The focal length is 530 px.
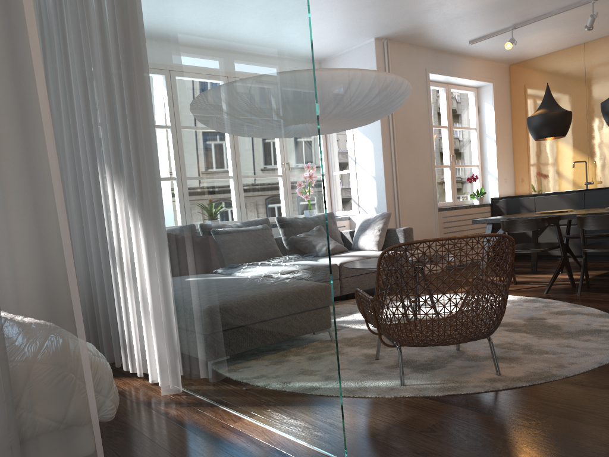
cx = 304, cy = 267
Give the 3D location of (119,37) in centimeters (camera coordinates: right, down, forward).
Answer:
(-91, -114, 260)

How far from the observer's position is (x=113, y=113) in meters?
2.82

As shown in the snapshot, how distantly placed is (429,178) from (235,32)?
496 centimetres

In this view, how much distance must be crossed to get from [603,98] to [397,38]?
2920 mm

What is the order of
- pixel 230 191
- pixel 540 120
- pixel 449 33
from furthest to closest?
1. pixel 449 33
2. pixel 540 120
3. pixel 230 191

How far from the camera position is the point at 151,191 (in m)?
2.51

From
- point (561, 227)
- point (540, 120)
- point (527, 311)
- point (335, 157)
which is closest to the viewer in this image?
point (527, 311)

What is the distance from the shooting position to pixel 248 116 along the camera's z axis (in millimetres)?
2014

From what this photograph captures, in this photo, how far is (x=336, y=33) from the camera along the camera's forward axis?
224 inches

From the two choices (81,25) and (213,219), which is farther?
(81,25)

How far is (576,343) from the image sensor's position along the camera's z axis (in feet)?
9.89

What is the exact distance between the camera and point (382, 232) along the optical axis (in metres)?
5.56

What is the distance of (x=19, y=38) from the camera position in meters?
1.20

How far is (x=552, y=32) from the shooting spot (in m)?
6.32

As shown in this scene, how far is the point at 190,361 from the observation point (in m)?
2.70

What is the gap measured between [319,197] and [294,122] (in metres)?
0.28

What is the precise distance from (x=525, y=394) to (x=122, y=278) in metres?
2.18

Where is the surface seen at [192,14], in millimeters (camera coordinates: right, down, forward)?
(-475, -1078, 2238)

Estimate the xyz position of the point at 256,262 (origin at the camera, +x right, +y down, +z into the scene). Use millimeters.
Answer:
(-192, -21, 2106)

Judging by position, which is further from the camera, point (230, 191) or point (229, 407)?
point (229, 407)

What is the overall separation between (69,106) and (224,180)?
175 centimetres

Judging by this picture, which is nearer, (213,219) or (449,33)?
(213,219)

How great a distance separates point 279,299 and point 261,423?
603 millimetres
